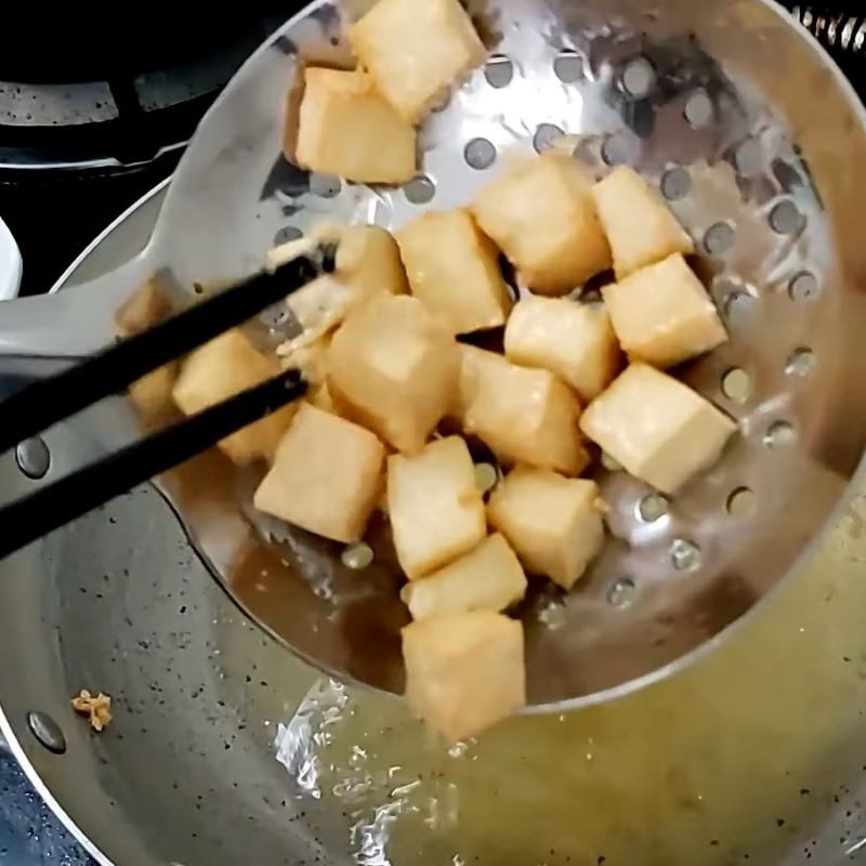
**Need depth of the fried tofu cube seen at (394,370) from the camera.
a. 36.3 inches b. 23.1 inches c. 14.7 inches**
c

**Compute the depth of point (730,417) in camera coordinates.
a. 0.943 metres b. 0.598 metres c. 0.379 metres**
c

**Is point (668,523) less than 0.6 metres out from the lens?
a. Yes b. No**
a

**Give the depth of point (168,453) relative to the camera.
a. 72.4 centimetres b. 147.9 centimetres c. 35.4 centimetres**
c

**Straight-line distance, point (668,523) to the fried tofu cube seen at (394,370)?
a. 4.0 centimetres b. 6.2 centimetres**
b

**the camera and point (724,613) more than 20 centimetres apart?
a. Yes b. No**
a

